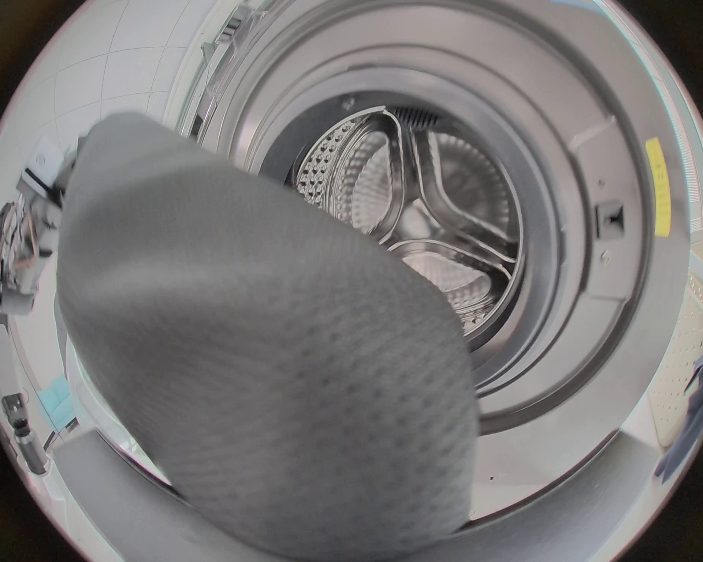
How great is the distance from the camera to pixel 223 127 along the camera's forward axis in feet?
0.517

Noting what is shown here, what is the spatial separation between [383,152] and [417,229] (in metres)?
0.192

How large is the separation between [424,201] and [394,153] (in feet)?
0.415

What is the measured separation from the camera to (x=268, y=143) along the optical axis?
14.4 cm

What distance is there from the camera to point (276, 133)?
13.5 centimetres

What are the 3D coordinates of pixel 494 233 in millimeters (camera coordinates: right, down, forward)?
(280, -92, 316)

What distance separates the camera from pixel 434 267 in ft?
1.362

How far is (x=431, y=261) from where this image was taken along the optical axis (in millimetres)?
413

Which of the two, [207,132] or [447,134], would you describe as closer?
[207,132]

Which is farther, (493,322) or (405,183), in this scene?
(405,183)

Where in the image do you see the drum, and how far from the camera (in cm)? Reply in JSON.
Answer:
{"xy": [425, 205], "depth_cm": 35.3}

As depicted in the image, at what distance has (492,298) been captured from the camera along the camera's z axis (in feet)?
1.179

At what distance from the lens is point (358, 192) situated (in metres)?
0.444

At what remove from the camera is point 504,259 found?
0.321m

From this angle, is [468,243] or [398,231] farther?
[398,231]

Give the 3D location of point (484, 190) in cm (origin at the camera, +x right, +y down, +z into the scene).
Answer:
(25.5, -17.5, 30.2)

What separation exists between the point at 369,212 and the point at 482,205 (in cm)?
25.0

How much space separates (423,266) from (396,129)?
310mm

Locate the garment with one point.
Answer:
(255, 352)
